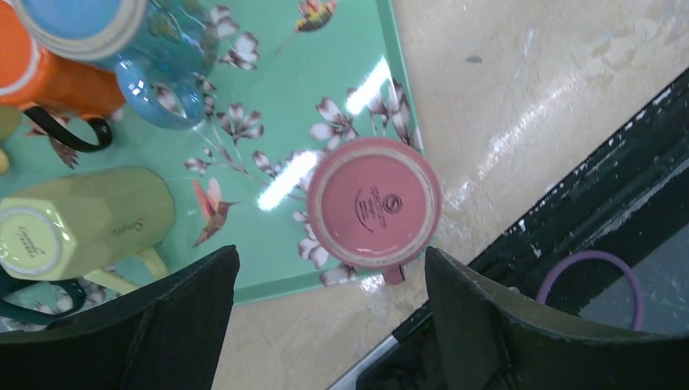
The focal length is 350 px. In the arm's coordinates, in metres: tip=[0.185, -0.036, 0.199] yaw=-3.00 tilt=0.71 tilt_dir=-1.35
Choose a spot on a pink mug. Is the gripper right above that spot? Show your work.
Pink mug: at (374, 202)
Where the gripper would land: (343, 221)
Error right in the image ≈ 0.019 m
Error up in the image ≈ 0.012 m
Image right, in the arm's axes = (cos(yaw), sin(yaw)) = (cos(-3.00), sin(-3.00)) = (-0.990, -0.141)
Image up, in the arm's axes = (-sin(yaw), cos(yaw)) = (0.141, -0.990)
Move = error right × image right + error up × image up = 0.019 × (-0.990, -0.141) + 0.012 × (0.141, -0.990) = (-0.017, -0.015) m
Target = tip + move = (0.185, -0.036) + (-0.017, -0.015) = (0.168, -0.051) m
Length of the move = √((-0.017)² + (-0.015)²) = 0.023 m
Lined up (within 0.02 m)? 0.023 ≥ 0.02, so no
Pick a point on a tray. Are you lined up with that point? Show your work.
Tray: at (307, 89)
Where the gripper would land: (343, 221)
Error right in the image ≈ -0.041 m
Error up in the image ≈ 0.100 m
Image right, in the arm's axes = (cos(yaw), sin(yaw)) = (cos(-3.00), sin(-3.00)) = (-0.990, -0.141)
Image up, in the arm's axes = (-sin(yaw), cos(yaw)) = (0.141, -0.990)
Move = error right × image right + error up × image up = -0.041 × (-0.990, -0.141) + 0.100 × (0.141, -0.990) = (0.055, -0.093) m
Target = tip + move = (0.185, -0.036) + (0.055, -0.093) = (0.240, -0.129) m
Length of the move = √(0.055² + (-0.093)²) = 0.108 m
Lined up (within 0.02 m)? 0.108 ≥ 0.02, so no
